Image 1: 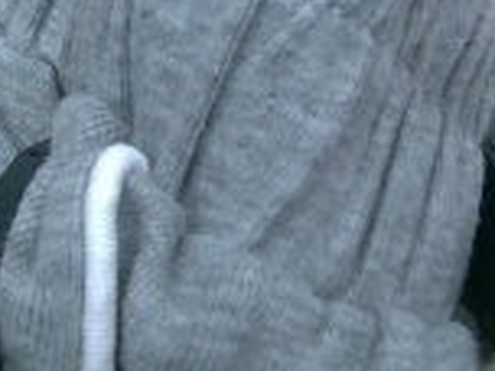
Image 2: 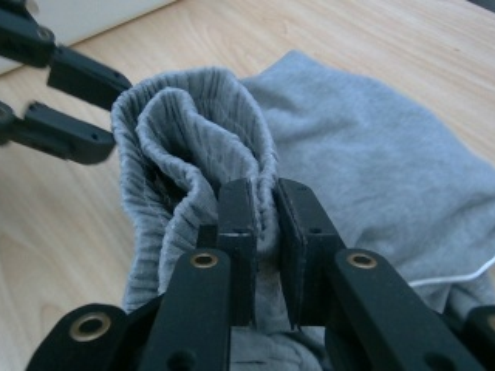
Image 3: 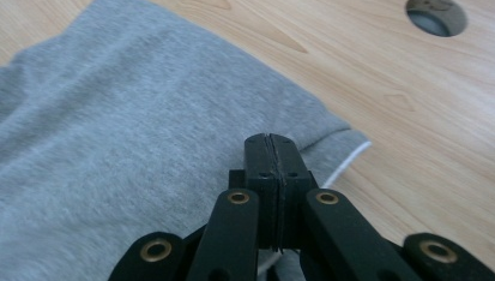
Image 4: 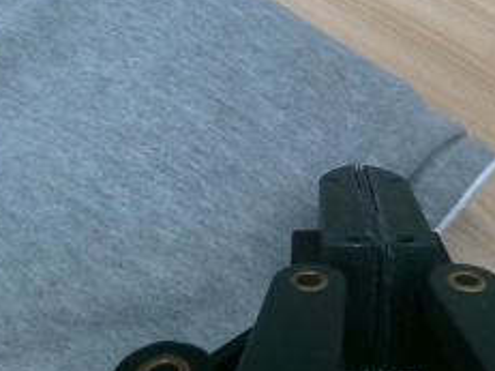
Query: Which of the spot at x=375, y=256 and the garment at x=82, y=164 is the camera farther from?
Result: My answer is the garment at x=82, y=164.
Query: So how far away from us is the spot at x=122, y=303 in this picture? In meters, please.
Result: The spot at x=122, y=303 sits about 0.122m away.
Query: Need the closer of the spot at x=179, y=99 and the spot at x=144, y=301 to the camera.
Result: The spot at x=144, y=301 is nearer the lens.
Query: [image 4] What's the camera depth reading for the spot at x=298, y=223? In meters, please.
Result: I'd say 0.134m.
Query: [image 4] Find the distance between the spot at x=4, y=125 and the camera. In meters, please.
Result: Roughly 0.161m from the viewpoint.
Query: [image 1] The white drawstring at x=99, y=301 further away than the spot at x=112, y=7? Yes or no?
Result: No
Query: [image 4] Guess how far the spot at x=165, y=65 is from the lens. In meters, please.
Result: Maybe 0.168m.
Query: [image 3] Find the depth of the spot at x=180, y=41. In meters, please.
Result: Close to 0.174m.
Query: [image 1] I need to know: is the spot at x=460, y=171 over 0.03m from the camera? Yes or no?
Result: Yes
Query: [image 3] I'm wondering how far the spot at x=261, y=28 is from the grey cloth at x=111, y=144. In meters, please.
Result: Straight line: 0.139m.
